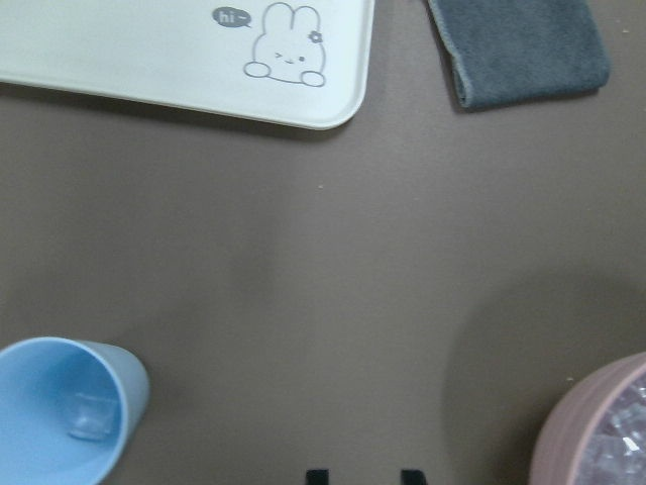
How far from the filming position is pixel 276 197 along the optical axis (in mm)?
332

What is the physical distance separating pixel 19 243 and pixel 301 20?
25.3 cm

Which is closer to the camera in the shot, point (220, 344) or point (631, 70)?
point (220, 344)

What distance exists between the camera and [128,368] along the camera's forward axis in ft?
0.877

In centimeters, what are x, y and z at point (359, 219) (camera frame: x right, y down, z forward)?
(2.6, -1.5, 33.5)

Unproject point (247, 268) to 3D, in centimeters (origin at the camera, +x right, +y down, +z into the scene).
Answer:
(-5.3, 1.9, 32.3)

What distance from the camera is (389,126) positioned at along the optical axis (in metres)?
0.348

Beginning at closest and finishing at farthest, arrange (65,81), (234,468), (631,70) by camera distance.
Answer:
(234,468) < (65,81) < (631,70)

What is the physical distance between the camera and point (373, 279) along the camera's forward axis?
13.00 inches

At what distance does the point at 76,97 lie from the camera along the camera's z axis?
32.7cm

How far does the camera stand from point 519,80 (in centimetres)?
35.0

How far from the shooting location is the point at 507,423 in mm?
325

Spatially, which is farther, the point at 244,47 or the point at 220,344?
the point at 244,47

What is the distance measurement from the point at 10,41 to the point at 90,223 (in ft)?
0.471

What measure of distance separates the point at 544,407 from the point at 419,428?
0.302 ft

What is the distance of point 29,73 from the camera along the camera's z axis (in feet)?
1.066

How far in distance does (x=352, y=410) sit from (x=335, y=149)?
18.4 cm

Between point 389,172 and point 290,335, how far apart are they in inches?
5.41

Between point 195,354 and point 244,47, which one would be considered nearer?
point 195,354

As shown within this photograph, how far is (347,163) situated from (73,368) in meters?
0.227

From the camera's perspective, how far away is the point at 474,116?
0.356 m

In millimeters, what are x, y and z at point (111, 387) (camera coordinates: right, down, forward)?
(-135, 93, 297)

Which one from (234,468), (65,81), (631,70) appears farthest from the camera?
(631,70)
